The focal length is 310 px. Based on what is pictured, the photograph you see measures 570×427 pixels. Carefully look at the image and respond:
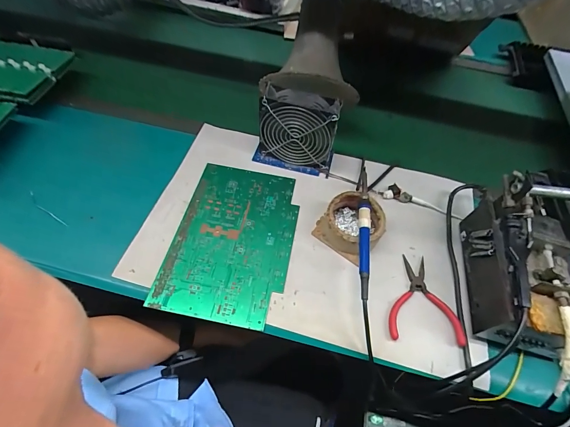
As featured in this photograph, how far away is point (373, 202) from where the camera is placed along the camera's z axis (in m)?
0.441

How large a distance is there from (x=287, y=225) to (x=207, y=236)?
119 millimetres

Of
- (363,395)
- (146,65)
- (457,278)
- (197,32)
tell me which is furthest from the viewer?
(197,32)

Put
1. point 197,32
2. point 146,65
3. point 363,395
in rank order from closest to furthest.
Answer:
point 363,395, point 146,65, point 197,32

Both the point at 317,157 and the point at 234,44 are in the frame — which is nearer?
the point at 317,157

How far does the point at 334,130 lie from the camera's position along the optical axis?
464mm

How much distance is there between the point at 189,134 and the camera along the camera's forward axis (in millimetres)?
560

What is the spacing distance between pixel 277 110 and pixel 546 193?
0.368 meters

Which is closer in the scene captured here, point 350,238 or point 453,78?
point 350,238

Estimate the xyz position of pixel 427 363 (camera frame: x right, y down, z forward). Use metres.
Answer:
(0.173, 0.183, 0.374)

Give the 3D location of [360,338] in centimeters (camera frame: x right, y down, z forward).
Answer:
(9.5, 15.7, 38.5)

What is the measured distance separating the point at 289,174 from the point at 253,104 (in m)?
0.224

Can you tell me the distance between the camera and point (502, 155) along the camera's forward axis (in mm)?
659

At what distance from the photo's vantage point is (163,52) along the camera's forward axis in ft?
2.210

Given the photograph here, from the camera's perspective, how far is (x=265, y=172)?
1.718 feet

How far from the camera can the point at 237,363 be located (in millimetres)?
621

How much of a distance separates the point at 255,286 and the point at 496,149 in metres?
0.600

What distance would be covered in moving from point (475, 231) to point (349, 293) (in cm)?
19.4

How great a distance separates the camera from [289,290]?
0.414 meters

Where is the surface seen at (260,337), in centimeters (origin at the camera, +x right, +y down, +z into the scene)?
(-5.1, 25.7, 63.8)

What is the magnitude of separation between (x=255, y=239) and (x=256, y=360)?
32.2cm

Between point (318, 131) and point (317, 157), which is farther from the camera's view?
point (317, 157)

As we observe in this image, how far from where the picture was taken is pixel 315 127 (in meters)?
0.452
